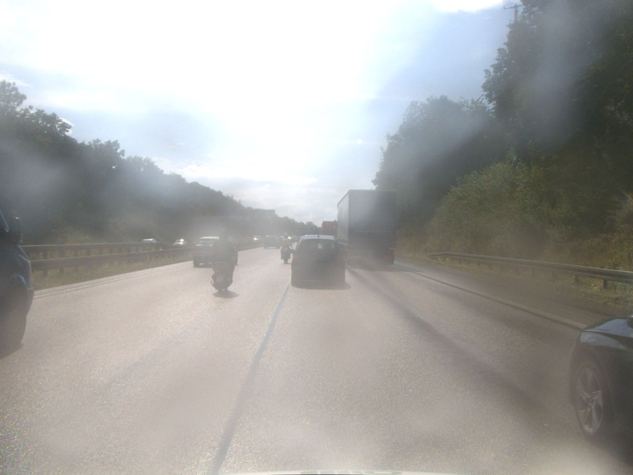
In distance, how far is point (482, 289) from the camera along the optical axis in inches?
765

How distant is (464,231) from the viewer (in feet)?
149

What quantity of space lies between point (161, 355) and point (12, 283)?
7.44 ft

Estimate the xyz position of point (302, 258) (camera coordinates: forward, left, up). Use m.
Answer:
(19.95, 0.45, -0.63)

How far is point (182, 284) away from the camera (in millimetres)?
20129

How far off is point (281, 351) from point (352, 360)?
1.00 meters

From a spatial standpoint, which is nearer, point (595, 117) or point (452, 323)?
point (452, 323)

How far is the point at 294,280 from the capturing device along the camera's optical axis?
784 inches

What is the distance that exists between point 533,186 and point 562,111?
5.00 meters

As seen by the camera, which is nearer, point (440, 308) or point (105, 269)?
point (440, 308)

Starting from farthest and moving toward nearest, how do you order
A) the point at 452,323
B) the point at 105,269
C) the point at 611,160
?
the point at 611,160 → the point at 105,269 → the point at 452,323

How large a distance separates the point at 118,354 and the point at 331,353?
2.77m

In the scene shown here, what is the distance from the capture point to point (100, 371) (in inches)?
283

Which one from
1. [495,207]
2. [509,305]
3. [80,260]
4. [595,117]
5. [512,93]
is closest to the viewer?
[509,305]

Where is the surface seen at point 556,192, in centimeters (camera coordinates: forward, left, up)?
(3540, -1328, 237)

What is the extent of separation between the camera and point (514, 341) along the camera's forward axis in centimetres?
957

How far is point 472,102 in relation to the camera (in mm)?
73505

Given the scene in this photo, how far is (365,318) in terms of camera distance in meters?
12.2

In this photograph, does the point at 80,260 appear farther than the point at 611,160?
No

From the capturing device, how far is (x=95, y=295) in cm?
1616

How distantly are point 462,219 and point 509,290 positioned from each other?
28.2 meters

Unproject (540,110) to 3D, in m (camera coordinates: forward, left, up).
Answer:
(33.65, -11.83, 6.38)

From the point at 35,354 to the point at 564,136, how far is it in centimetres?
3026
